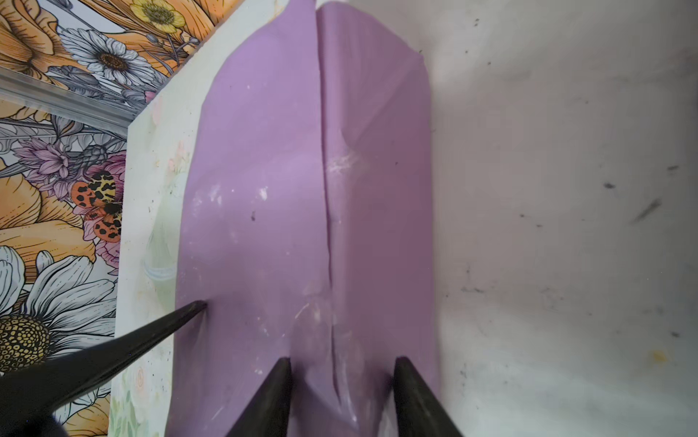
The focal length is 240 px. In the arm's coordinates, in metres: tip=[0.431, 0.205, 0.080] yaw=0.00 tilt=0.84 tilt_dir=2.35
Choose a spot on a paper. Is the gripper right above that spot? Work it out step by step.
Paper: at (309, 192)
Going straight down, the gripper lands at: (339, 371)
Error right in the image ≈ -0.003 m
Error up in the image ≈ 0.064 m
Image right, in the arm's axes = (cos(yaw), sin(yaw)) = (cos(0.00), sin(0.00)) = (1.000, 0.000)
Image up, in the arm's axes = (-sin(yaw), cos(yaw)) = (0.000, 1.000)
Move = error right × image right + error up × image up = -0.003 × (1.000, 0.000) + 0.064 × (0.000, 1.000) = (-0.003, 0.064) m
New position = tip + move = (0.431, 0.205) + (-0.003, 0.064) = (0.428, 0.269) m
Distance to move = √((-0.003)² + 0.064²) = 0.064 m
Lined up (within 0.02 m)? 0.064 ≥ 0.02, so no
